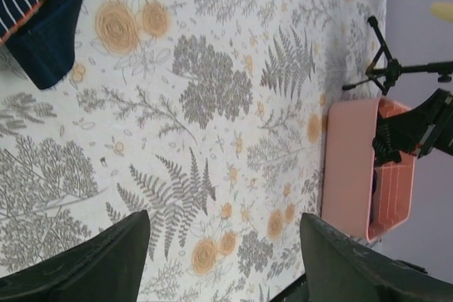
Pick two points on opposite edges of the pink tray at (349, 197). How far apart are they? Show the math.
Physical size: about 21.7 cm
Opposite edges: (365, 237), (373, 98)
Apparent size = sqrt((373 - 365)^2 + (237 - 98)^2) = 139 px
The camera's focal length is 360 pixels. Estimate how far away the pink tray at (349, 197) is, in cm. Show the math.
Depth = focal length * physical size / apparent size = 360 * 21.7 / 139 = 56.2 cm
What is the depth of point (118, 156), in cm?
29.3
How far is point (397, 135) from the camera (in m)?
0.539
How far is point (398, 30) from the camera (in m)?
0.833
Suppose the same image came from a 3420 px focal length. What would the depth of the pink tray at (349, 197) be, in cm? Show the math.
Depth = focal length * physical size / apparent size = 3420 * 21.7 / 139 = 533.9 cm
